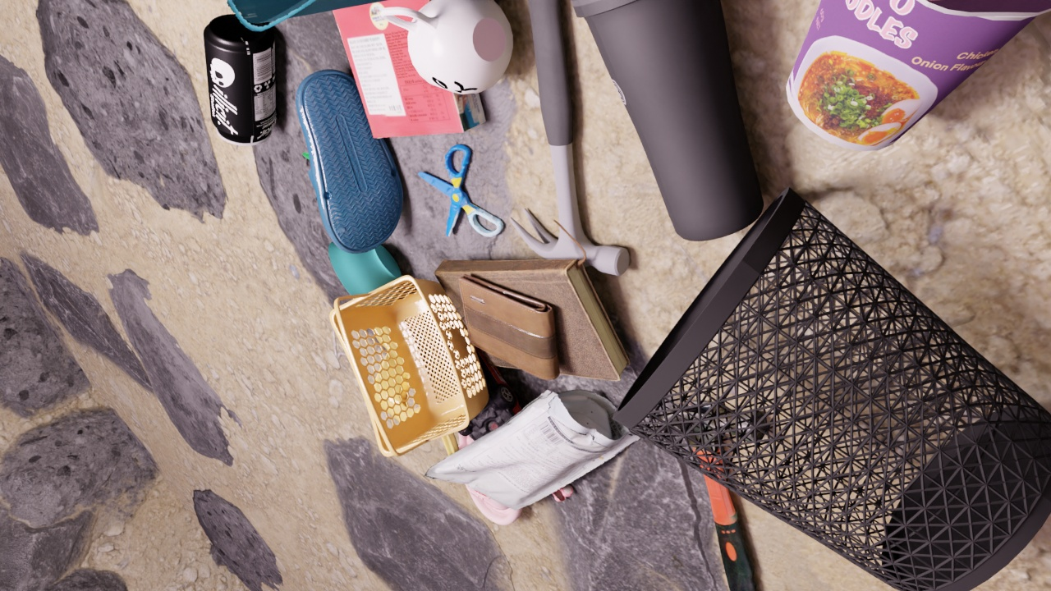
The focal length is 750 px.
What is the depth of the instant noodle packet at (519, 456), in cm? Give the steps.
Endpoints: (426, 474), (638, 438)
True size ≈ 26.4 cm
Size in the image = √((638 − 426)² + (474 − 438)²) = 215 px
Distance from the camera = focal length × true size / size in the image = 750 × 26.4 / 215 = 92.1 cm
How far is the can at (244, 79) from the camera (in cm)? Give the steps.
Endpoints: (234, 14), (238, 143)
True size ≈ 16.2 cm
Size in the image = √((238 − 234)² + (143 − 14)²) = 129 px
Distance from the camera = focal length × true size / size in the image = 750 × 16.2 / 129 = 94.2 cm
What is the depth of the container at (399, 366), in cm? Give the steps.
Endpoints: (384, 284), (443, 436)
True size ≈ 18.6 cm
Size in the image = √((443 − 384)² + (436 − 284)²) = 163 px
Distance from the camera = focal length × true size / size in the image = 750 × 18.6 / 163 = 85.6 cm
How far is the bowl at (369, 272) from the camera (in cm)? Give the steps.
Endpoints: (333, 269), (400, 269)
True size ≈ 8.7 cm
Size in the image = 400 − 333 = 67 px
Distance from the camera = focal length × true size / size in the image = 750 × 8.7 / 67 = 97.4 cm
